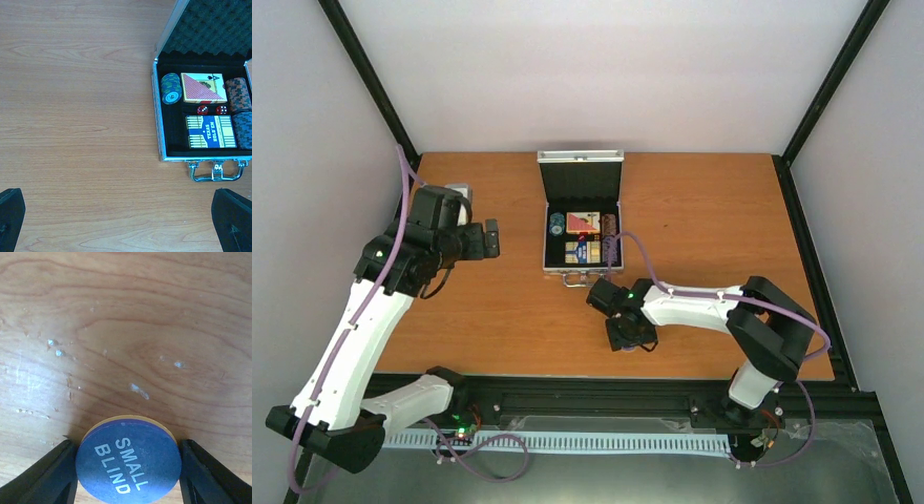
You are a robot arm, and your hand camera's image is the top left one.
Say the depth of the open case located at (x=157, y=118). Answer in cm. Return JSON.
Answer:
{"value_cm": 40.3}
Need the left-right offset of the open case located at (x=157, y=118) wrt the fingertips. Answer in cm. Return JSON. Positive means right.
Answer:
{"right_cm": 7.8}
